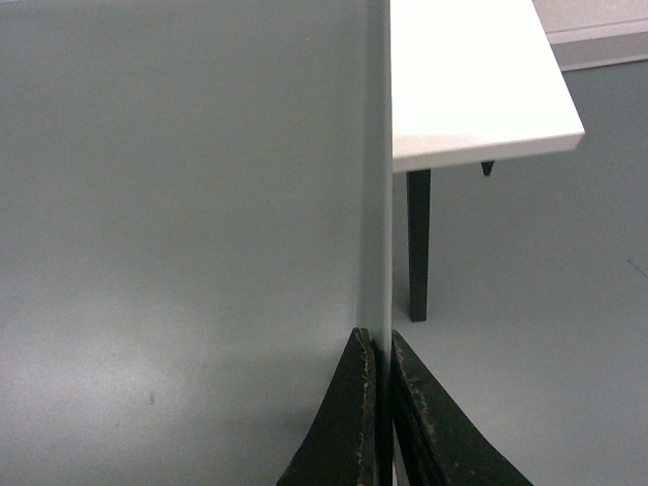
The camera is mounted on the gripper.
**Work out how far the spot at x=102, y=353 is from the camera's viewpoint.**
About 11.7 cm.

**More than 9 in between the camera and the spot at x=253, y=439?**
No.

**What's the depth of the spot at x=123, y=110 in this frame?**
About 16.1 cm.

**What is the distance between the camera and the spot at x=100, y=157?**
About 15.1 cm.

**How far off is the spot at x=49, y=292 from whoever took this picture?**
About 12.8 cm.

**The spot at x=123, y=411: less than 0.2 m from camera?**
Yes.

